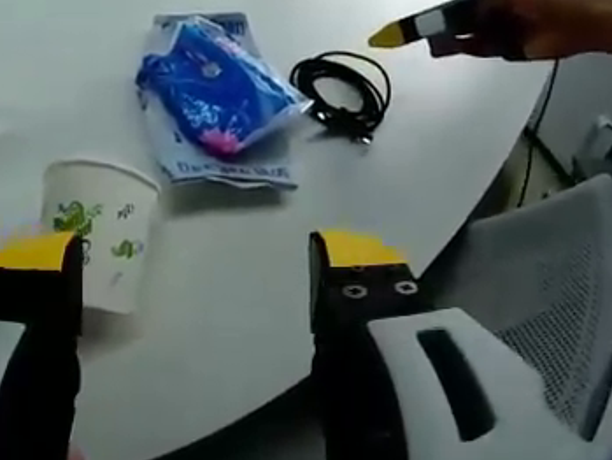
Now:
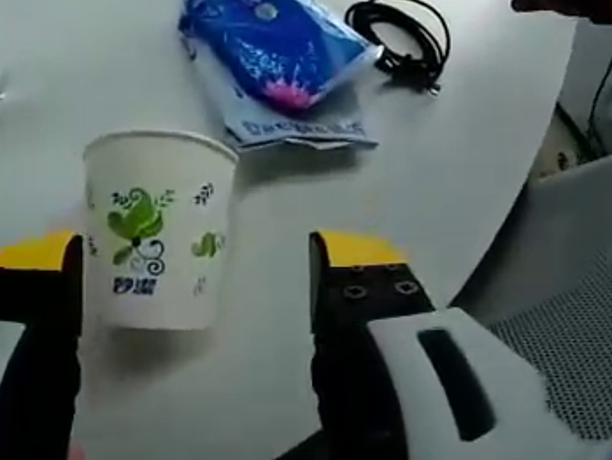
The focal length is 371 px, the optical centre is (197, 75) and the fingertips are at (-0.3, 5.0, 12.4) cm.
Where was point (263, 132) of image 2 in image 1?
[191, 171]
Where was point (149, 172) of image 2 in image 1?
[86, 191]
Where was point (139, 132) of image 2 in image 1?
[82, 161]
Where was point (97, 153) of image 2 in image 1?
[52, 177]
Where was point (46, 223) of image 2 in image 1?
[17, 231]
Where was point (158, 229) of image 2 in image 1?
[87, 232]
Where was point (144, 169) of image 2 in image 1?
[83, 189]
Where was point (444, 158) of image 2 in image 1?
[369, 201]
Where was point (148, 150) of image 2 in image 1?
[88, 176]
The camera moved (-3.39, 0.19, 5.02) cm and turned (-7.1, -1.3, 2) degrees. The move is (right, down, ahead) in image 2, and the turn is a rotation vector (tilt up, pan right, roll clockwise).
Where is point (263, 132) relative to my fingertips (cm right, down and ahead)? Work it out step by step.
Same point in image 1: (191, 171)
Lens distortion: small
Corrected for the turn = (191, 171) rotated by (7.1, 1.3, -2) degrees = (202, 123)
Shift in x = 202 - 263 = -61 px
Pixels from centre = 202 - 197 = 5 px
Depth = (focal length · move right - pixels from centre · move ahead) / shift = (371 · (-3.39) - 5 · 5.02) / (-61) = (-1257.69 - 25.1) / (-61) = -1282.79 / (-61) = 21.0 cm
Right of the camera ≈ 3.9 cm
Down from the camera ≈ 3.3 cm
Offset = (right, down, depth) - fingertips = (3.9, 3.3, 21.0) - (-0.3, 5.0, 12.4) = (4.2, -1.7, 8.6) cm
Would the fingertips close on that exact spot? no
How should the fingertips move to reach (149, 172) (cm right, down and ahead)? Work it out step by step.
Same point in image 1: (86, 191)
Lens distortion: too large to triangulate
Depth ≈ 14.2 cm
Right of the camera ≈ -1.9 cm
Down from the camera ≈ 3.9 cm
Offset = (right, down, depth) - fingertips = (-1.9, 3.9, 14.2) - (-0.3, 5.0, 12.4) = (-1.6, -1.1, 1.8) cm
Would the fingertips close on that exact spot? no
